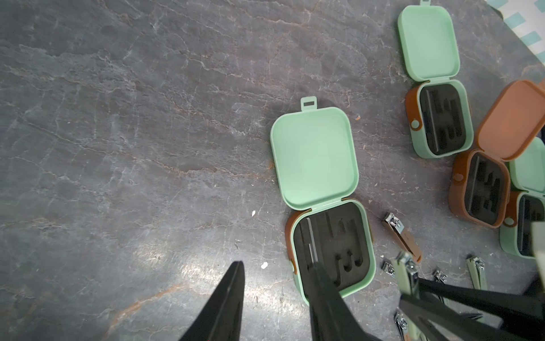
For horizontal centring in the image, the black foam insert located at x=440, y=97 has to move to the left.
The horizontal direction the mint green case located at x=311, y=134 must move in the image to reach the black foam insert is right.
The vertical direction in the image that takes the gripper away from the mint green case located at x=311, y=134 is down.
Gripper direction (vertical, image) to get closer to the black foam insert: up.
